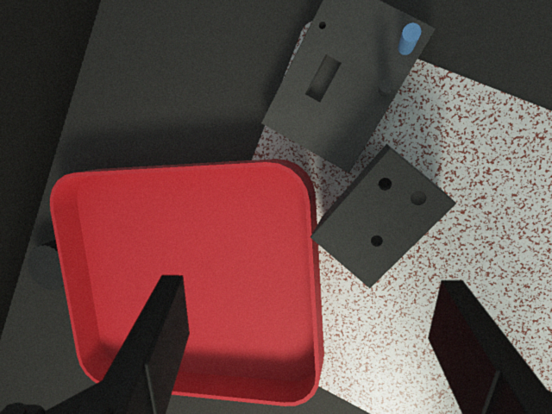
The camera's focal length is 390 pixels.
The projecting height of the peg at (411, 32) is 50 mm.
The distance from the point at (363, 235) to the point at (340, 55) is 148 mm.
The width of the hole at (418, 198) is 11 mm.
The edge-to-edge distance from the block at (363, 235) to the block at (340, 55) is 8 mm.
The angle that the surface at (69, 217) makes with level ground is 90 degrees.
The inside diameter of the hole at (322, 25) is 6 mm.
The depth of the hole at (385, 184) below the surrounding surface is 13 mm.
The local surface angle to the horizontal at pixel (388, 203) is 0 degrees.
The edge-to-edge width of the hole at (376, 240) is 9 mm.
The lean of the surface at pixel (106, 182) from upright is 90 degrees.
